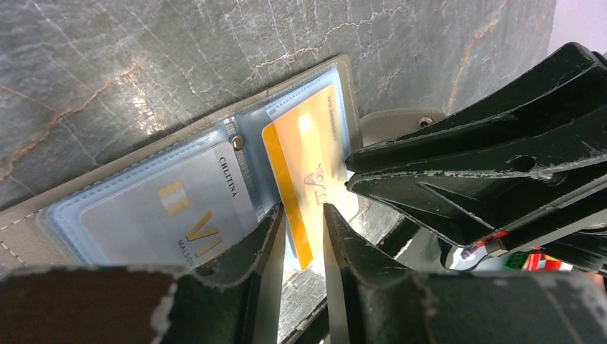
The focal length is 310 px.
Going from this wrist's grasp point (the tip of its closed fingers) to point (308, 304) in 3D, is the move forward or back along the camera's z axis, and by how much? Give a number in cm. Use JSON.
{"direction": "forward", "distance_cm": 5.2}

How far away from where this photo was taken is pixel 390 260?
0.270ft

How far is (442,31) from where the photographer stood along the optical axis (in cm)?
23.3

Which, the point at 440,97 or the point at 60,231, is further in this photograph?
the point at 440,97

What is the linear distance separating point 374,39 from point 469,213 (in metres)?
0.112

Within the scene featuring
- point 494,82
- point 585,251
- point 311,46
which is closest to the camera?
point 311,46

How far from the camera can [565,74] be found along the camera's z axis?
141 mm

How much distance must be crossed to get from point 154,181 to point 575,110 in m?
0.186

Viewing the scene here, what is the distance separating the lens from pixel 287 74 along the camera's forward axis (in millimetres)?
144

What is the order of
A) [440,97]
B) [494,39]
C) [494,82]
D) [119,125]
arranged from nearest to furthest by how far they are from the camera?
1. [119,125]
2. [440,97]
3. [494,39]
4. [494,82]

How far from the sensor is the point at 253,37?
12.8 centimetres

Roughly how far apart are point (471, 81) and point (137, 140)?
0.297 metres

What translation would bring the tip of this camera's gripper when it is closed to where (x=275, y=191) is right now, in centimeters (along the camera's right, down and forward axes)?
(-1.4, -0.9, 0.1)

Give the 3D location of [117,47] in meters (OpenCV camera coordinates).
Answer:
(-0.060, -0.039, 0.096)

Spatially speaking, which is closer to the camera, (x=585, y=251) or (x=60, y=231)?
(x=60, y=231)

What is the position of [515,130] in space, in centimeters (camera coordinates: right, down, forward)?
(10.6, -2.2, 15.8)

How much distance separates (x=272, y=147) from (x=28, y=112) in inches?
3.31

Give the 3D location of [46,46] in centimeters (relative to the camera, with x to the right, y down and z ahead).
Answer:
(-7.3, -3.5, 8.5)

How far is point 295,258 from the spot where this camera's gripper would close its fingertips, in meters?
0.033

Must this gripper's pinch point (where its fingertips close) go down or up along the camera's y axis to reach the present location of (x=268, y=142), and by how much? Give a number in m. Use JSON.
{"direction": "up", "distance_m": 0.032}

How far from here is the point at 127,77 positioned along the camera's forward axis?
0.100 metres

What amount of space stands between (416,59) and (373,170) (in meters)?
0.103

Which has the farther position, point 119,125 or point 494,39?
point 494,39

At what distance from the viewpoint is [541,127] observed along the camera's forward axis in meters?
0.153

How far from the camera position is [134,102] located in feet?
0.340

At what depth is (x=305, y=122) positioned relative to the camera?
0.503 feet

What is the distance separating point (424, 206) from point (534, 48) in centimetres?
39.5
